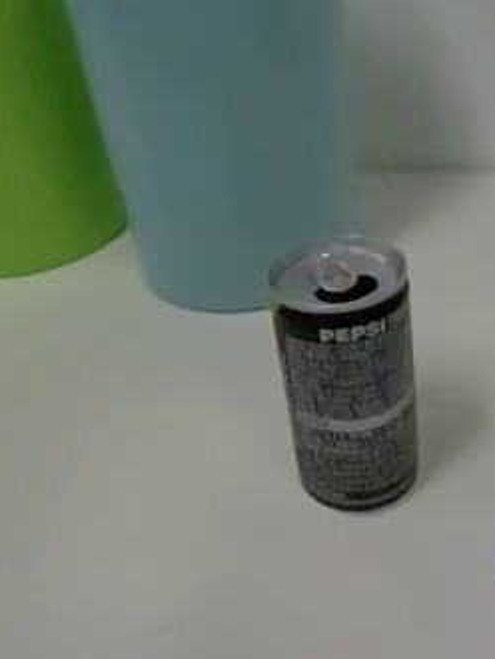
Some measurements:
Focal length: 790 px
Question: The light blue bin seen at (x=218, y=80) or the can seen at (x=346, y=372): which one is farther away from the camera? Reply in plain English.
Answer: Comparing the light blue bin seen at (x=218, y=80) with the can seen at (x=346, y=372), the object at greater depth is the light blue bin.

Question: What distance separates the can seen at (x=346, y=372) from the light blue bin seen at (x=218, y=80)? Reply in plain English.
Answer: A straight line from the can seen at (x=346, y=372) to the light blue bin seen at (x=218, y=80) would be 185 mm long.

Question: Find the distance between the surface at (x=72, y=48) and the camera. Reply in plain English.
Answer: The range from the camera to the surface at (x=72, y=48) is 508 mm.

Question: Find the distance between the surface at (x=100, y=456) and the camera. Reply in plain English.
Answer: The estimated depth of the surface at (x=100, y=456) from the camera is 382 mm.

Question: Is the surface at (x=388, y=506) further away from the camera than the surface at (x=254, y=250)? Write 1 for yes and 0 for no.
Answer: 0

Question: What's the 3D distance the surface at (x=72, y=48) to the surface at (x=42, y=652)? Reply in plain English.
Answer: From the surface at (x=72, y=48) to the surface at (x=42, y=652) it is 376 mm.

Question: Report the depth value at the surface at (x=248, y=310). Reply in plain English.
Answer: Relative to the camera, the surface at (x=248, y=310) sits at a depth of 472 mm.

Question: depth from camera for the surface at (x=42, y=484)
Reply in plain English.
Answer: The distance between the lens and the surface at (x=42, y=484) is 371 mm.

